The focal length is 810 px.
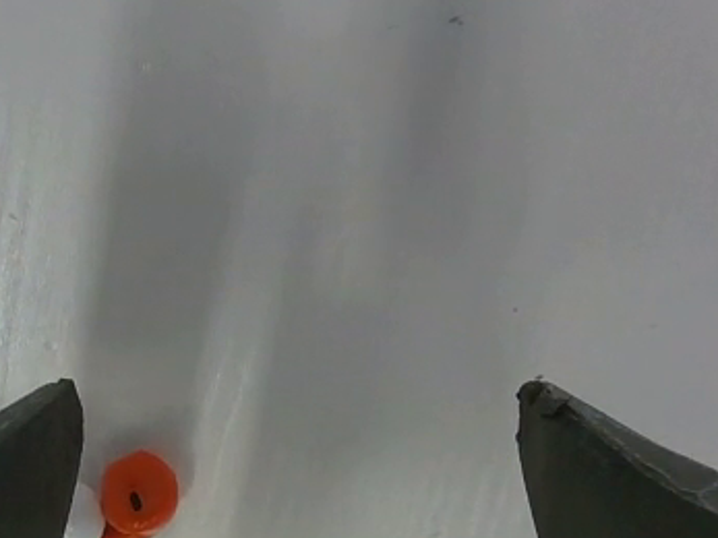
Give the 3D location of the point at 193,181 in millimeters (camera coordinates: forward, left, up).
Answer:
(157, 32, 17)

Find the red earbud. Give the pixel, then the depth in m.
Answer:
(125,501), 0.156 m

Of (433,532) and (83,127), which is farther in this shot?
(433,532)

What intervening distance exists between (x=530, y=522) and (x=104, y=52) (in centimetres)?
13.6

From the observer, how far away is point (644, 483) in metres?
0.096

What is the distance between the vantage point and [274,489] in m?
0.172

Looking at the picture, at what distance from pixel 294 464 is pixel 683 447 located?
9.1 cm

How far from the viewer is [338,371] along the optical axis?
0.557 ft

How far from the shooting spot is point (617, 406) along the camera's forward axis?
184mm

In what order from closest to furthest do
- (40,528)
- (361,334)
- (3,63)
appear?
1. (40,528)
2. (3,63)
3. (361,334)

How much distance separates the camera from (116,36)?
0.492 feet

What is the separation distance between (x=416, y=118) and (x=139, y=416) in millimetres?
83

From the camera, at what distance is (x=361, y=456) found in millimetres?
174

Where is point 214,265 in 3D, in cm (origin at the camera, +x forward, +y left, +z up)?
(16.1, 2.9, 0.1)

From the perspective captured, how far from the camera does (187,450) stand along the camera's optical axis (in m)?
0.166

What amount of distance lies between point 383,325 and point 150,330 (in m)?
0.048

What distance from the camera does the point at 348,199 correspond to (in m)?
0.164

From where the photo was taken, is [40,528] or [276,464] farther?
[276,464]
